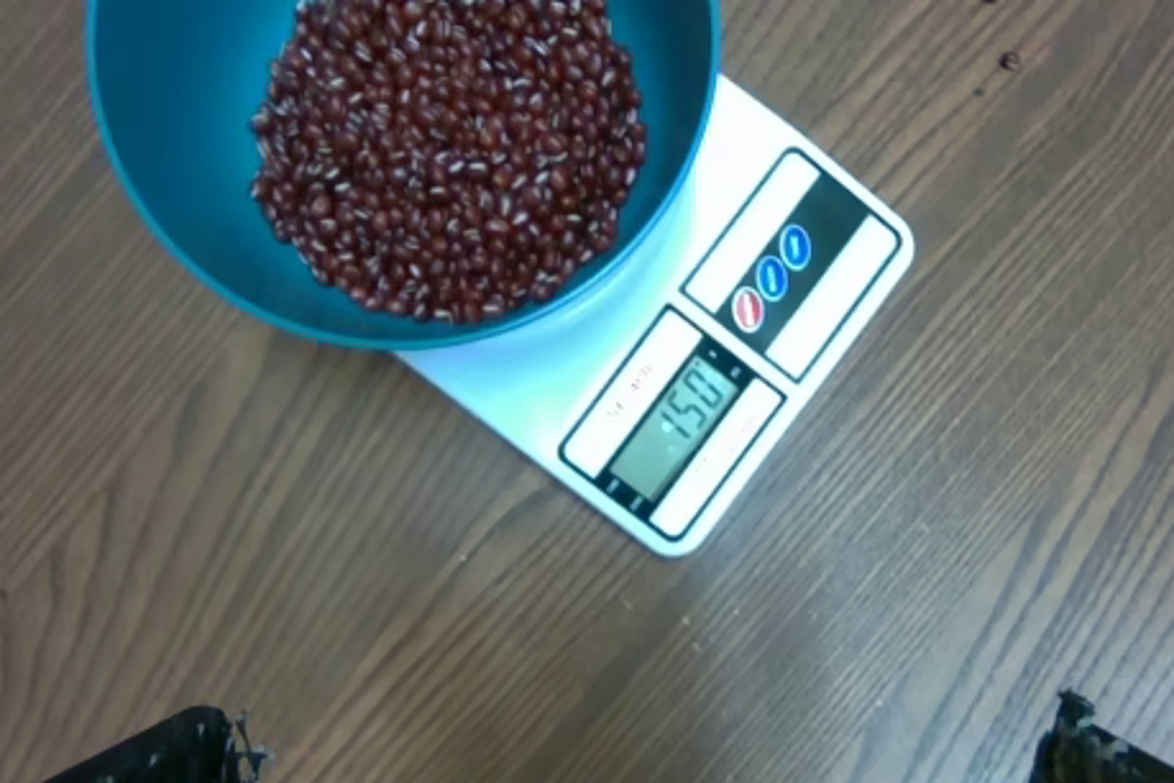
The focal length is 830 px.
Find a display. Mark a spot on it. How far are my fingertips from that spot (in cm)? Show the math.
Where the fingertips would meet: at (641, 756), depth ≈ 9.5 cm
Display: at (686, 413), depth ≈ 30.1 cm
Forward = object depth - fingertip depth = 30.1 - 9.5 = 20.6 cm
Right of the fingertips ≈ 1.4 cm
Down from the fingertips ≈ -5.2 cm
Straight-line distance = √(forward² + right² + down²) = √(20.6² + 1.4² + (-5.2)²) = 21.3 cm
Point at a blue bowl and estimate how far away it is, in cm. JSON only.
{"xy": [180, 52], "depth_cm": 24.5}
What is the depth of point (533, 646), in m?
0.314
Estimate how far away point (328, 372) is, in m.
0.317
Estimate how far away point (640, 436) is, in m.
0.300
